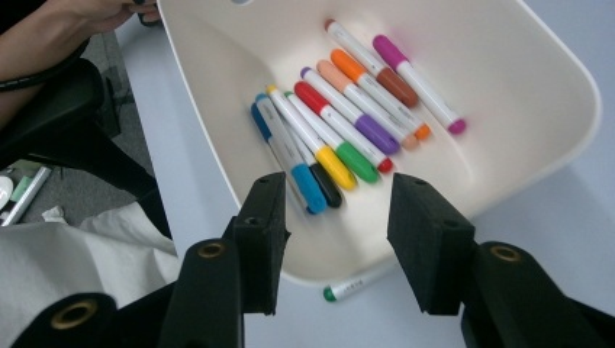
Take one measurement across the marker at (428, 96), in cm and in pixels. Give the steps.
Real size ~ 12.9 cm
Edges: (375, 37), (462, 133)
Size in the image = sqrt((462 - 375)**2 + (133 - 37)**2) = 130 px
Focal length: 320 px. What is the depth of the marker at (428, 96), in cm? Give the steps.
Distance from the camera = focal length * real size / size in the image = 320 * 12.9 / 130 = 31.8 cm
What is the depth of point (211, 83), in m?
0.243
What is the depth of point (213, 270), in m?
0.065
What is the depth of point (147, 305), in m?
0.064
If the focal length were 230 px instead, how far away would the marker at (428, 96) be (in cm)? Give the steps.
Distance from the camera = focal length * real size / size in the image = 230 * 12.9 / 130 = 22.8 cm
